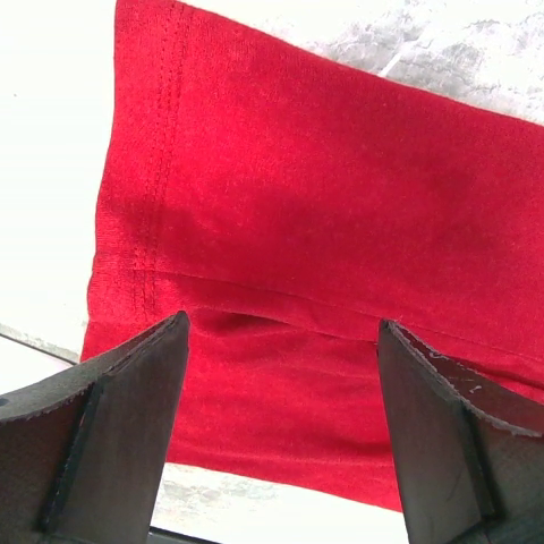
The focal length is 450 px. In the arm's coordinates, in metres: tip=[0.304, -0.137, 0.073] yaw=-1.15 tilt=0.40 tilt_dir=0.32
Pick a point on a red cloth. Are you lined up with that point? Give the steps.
Red cloth: at (295, 198)
Where the gripper would land: (283, 252)
Offset right in the picture ≈ 0.006 m
Offset up in the picture ≈ 0.025 m
Picture right, in the arm's axes = (cos(yaw), sin(yaw)) = (cos(-1.15), sin(-1.15)) = (0.408, -0.913)
Picture up, in the arm's axes = (-sin(yaw), cos(yaw)) = (0.913, 0.408)
Move = offset right × picture right + offset up × picture up = 0.006 × (0.408, -0.913) + 0.025 × (0.913, 0.408) = (0.025, 0.005) m
New position = tip + move = (0.304, -0.137) + (0.025, 0.005) = (0.329, -0.132) m
Distance to move = √(0.025² + 0.005²) = 0.025 m
Lined up (within 0.02 m)? 0.025 ≥ 0.02, so no
